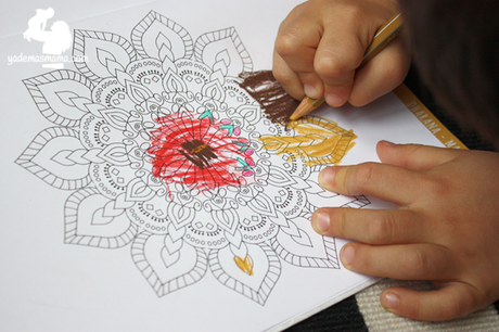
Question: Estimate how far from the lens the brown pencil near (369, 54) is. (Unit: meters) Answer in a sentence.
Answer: The distance between the lens and the brown pencil near (369, 54) is 0.195 m.

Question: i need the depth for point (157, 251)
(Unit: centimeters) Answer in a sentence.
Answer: The camera sees point (157, 251) at a depth of 16.2 cm.

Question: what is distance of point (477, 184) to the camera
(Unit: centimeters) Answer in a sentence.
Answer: Point (477, 184) is at a depth of 18.3 cm.

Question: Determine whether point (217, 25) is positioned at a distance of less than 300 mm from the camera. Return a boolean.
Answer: True

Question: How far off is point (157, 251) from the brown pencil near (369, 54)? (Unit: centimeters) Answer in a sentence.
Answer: Point (157, 251) lies at a distance from the brown pencil near (369, 54) of about 12.4 cm.

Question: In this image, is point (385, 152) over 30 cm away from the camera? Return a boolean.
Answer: False

